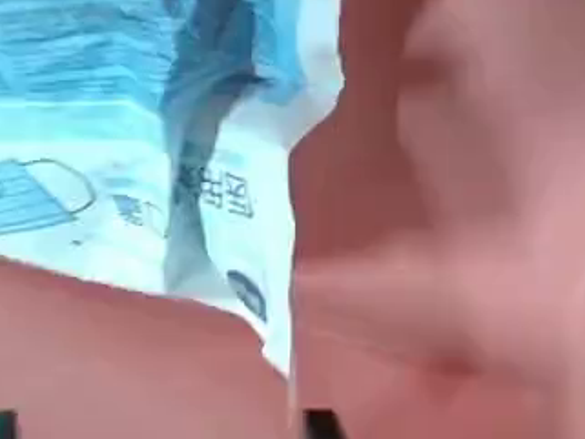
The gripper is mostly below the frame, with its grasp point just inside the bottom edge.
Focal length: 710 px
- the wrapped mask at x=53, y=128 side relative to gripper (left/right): Left.
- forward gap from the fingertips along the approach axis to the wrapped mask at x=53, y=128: 0.06 m.
